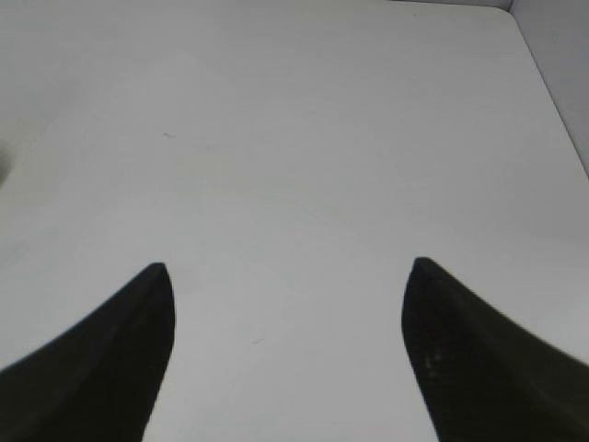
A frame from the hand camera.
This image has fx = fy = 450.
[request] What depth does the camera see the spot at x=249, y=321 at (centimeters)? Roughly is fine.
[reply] It's roughly 33 cm from the lens.
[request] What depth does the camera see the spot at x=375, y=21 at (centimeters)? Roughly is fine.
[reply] It's roughly 58 cm from the lens.
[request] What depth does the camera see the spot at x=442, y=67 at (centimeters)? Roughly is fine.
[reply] It's roughly 53 cm from the lens.
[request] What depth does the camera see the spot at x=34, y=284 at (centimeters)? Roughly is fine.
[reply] It's roughly 34 cm from the lens.
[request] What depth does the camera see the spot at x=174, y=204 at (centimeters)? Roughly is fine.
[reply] It's roughly 39 cm from the lens.
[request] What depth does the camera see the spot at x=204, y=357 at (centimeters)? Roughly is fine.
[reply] It's roughly 32 cm from the lens.
